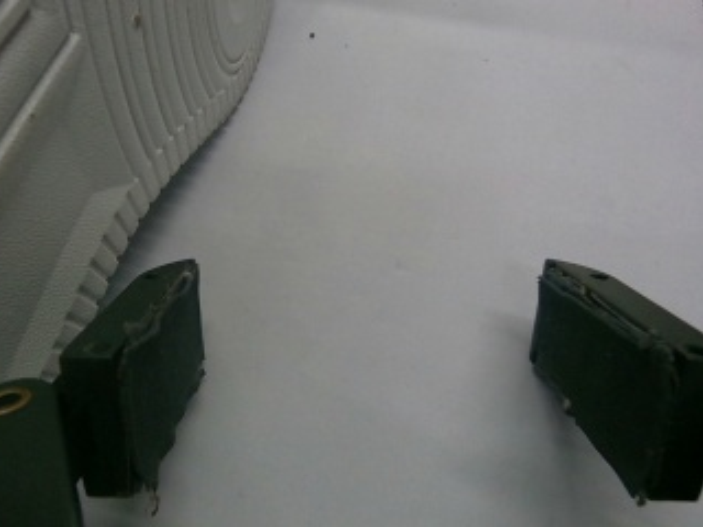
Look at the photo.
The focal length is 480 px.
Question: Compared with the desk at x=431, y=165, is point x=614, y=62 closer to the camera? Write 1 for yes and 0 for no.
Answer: 0

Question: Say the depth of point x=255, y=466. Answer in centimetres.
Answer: around 9.3 centimetres

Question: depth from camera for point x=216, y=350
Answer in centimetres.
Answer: around 10.6 centimetres

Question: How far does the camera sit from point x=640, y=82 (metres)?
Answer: around 0.160 metres

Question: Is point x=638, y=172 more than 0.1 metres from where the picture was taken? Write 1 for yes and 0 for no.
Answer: 1

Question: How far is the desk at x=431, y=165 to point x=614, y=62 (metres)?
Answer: around 0.082 metres

